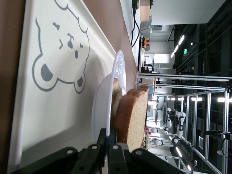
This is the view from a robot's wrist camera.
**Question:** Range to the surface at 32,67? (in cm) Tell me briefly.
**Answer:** 11.6cm, roughly.

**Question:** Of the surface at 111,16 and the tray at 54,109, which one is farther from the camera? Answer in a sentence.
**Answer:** The surface at 111,16, it's more distant.

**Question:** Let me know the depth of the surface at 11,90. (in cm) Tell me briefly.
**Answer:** Maybe 10.1cm.

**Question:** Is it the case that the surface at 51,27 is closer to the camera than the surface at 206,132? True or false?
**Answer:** true

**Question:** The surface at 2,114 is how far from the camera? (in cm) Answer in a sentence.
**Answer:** I'd say 9.6cm.

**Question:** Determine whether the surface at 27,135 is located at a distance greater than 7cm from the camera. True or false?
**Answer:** true

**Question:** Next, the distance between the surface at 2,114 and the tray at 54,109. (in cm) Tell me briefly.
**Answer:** About 5.3cm.

